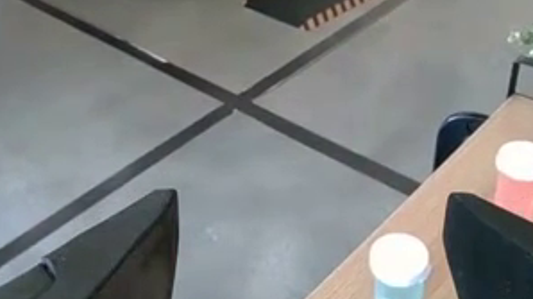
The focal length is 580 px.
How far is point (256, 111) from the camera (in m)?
2.171
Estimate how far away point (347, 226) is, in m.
1.667
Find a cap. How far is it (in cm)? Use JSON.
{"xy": [399, 255], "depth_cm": 27.4}
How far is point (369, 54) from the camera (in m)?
2.429
